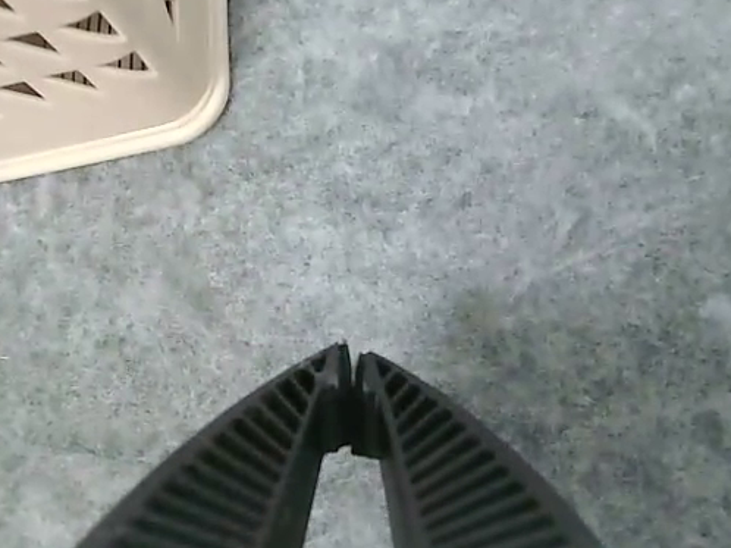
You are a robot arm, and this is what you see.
Give me the range from the camera to point (310, 166). I need it in cm. Digits only. 19.7
Give me the range from the camera to point (38, 510). I need it in cm. Digits only. 18.0
Give me the range from the camera to point (442, 250). I need it in cm. Digits only. 17.8
Give me the range from the camera to point (179, 241). I need it in cm. Digits only. 19.8
Give me the range from the camera to point (624, 5). I need it in cm. Digits only. 18.8
Give me the range from the camera to point (200, 216). I need it in cm. Digits only. 20.0
